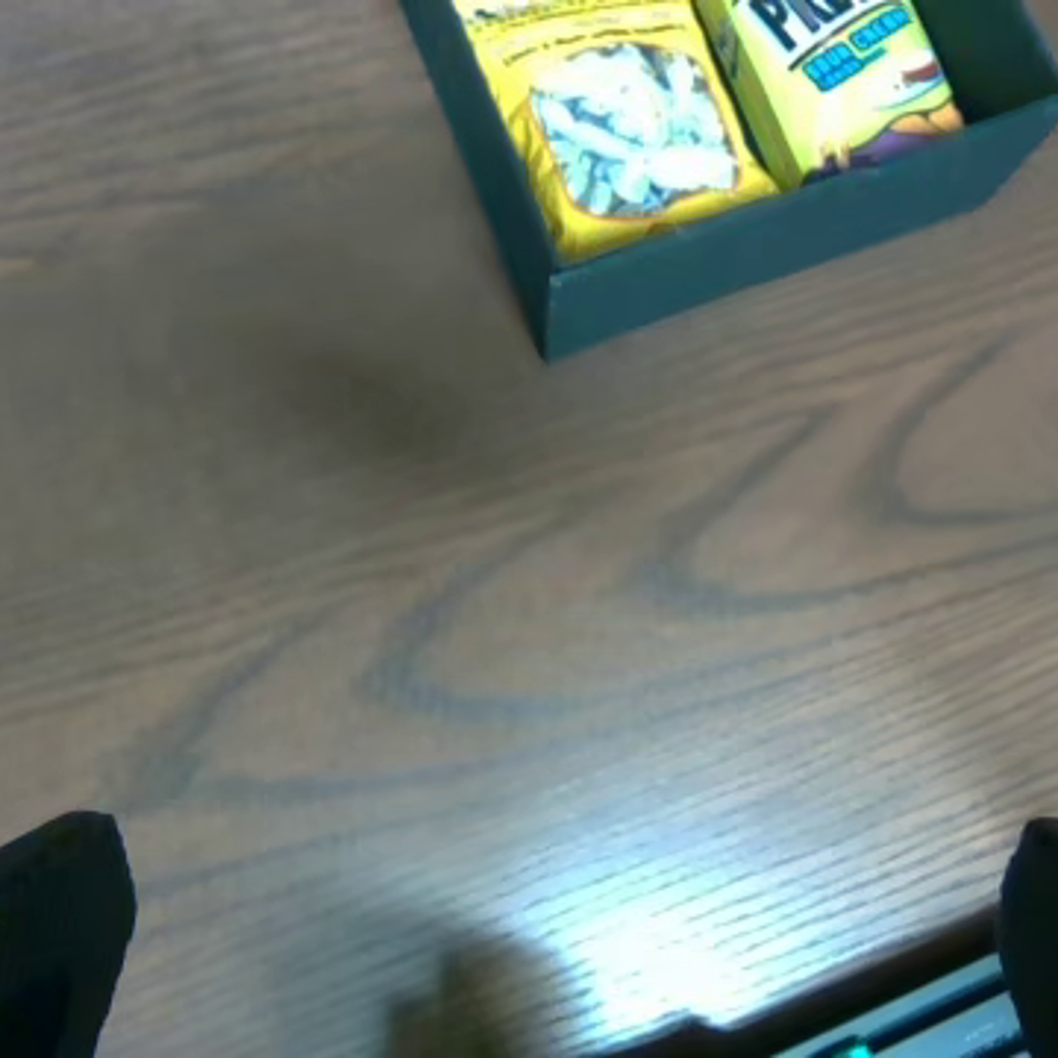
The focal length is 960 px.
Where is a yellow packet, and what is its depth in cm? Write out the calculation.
Pixel: (598, 63)
Endpoints: (511, 139), (709, 57)
Span in pixels = √((709 − 511)² + (139 − 57)²) = 214 px
Real span ≈ 8.8 cm
Distance from the camera = focal length × real span / span in pixels = 960 × 8.8 / 214 = 39.5 cm
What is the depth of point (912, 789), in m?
0.361
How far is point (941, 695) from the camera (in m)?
0.368
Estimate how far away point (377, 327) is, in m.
0.390
